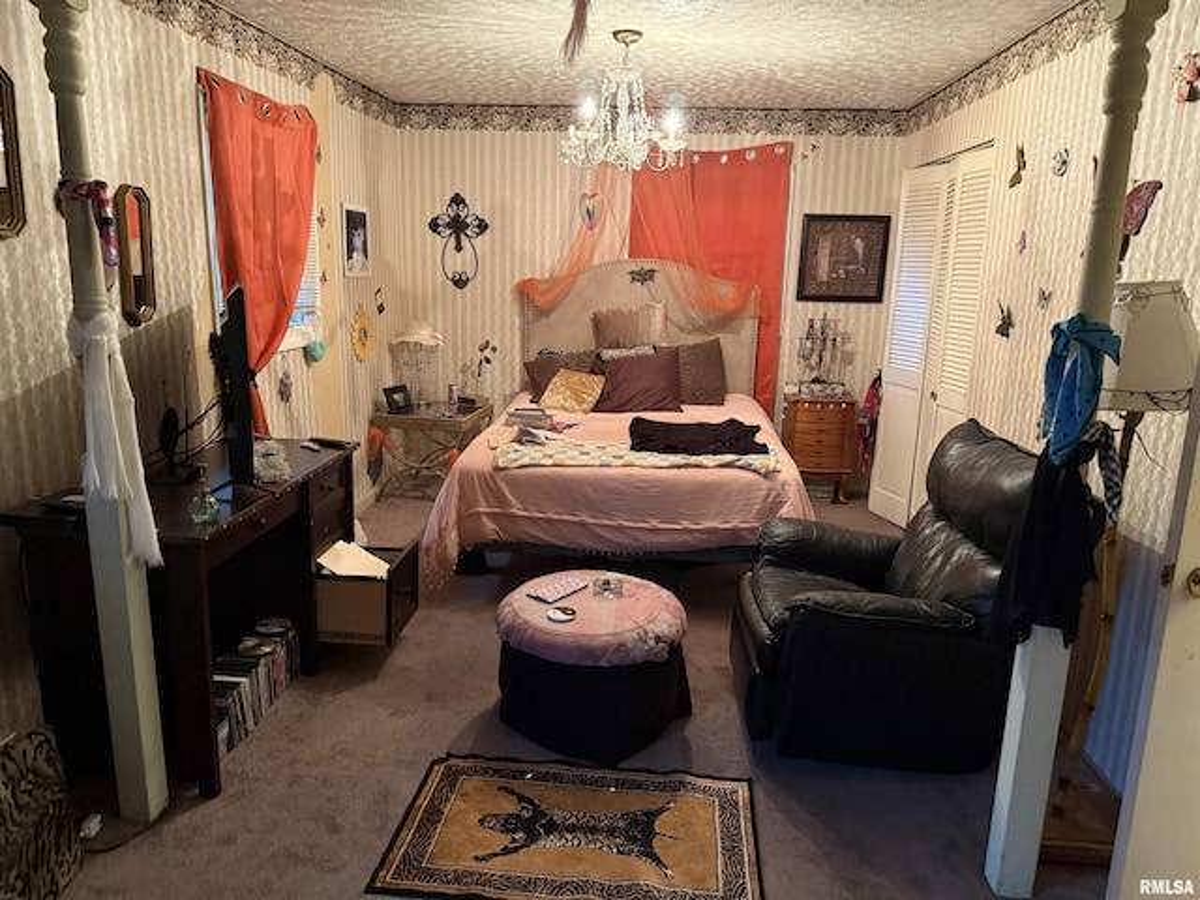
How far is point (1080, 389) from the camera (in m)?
1.883
